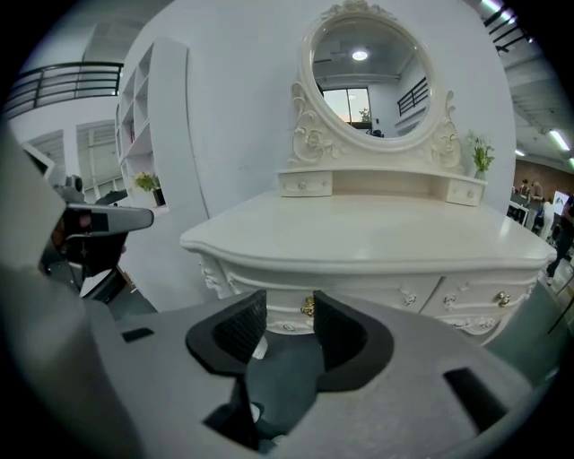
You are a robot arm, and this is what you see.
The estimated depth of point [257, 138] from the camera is 54.7 cm.
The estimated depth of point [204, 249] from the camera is 21.6 cm.
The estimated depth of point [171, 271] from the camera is 61.2 cm.
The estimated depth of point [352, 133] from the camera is 38.5 cm.
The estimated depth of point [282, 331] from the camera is 25.2 cm.
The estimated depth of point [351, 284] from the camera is 15.6 cm.
